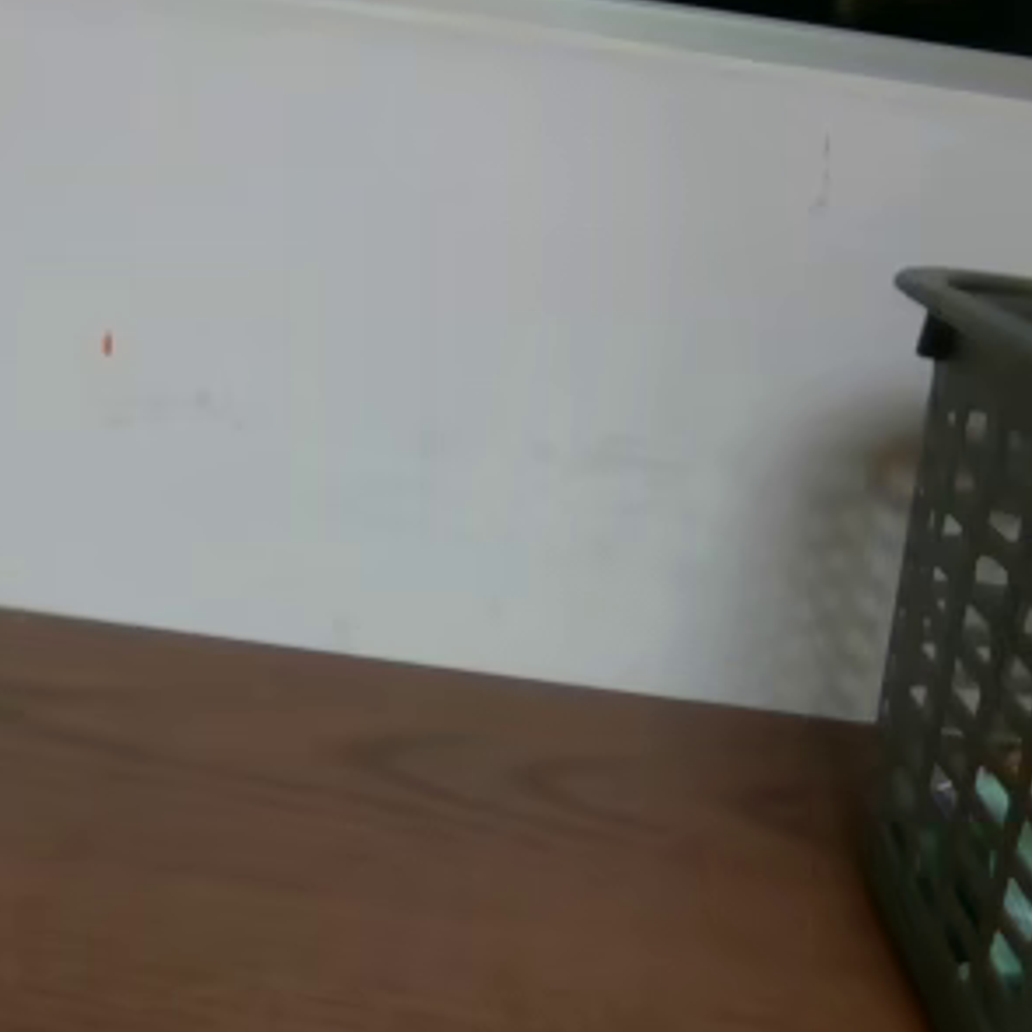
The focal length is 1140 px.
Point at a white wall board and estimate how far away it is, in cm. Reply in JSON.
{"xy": [71, 288], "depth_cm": 61.3}
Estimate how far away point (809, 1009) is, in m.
0.454
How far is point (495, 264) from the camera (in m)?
0.601
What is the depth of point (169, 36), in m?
0.569
